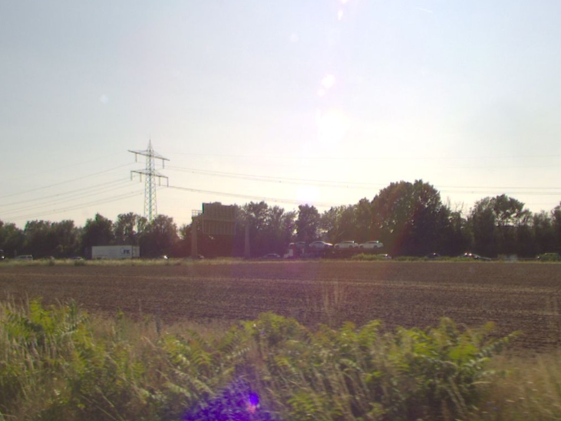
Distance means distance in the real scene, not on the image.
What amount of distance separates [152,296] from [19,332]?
10.7m

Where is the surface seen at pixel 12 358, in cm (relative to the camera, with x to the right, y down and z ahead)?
(-290, 154, 613)

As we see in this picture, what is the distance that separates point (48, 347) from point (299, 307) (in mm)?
8461

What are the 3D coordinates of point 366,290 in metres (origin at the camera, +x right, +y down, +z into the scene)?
(3.15, 2.84, 21.21)

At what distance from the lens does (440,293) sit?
797 inches

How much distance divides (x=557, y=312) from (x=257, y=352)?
1116cm

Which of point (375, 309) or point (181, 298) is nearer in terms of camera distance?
point (375, 309)

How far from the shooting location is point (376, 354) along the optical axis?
533 centimetres

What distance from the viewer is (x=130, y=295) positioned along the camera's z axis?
59.8ft

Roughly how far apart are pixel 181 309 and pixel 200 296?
11.6ft

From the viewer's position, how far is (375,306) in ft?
49.8

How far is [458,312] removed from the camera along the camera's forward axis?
46.3ft

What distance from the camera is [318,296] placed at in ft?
59.8

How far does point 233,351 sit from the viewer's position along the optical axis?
602cm

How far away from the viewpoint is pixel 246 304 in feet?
51.0

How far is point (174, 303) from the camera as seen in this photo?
52.0ft

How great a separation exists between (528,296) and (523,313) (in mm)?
5698

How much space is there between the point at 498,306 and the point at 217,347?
10.9 metres

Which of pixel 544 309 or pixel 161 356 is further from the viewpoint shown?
pixel 544 309

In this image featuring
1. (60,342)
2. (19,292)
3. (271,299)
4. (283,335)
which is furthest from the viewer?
(19,292)

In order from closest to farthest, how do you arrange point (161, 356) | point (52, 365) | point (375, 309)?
point (161, 356) → point (52, 365) → point (375, 309)

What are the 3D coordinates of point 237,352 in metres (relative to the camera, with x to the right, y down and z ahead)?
(-0.45, 1.41, 5.85)

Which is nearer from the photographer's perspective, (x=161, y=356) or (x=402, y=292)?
(x=161, y=356)
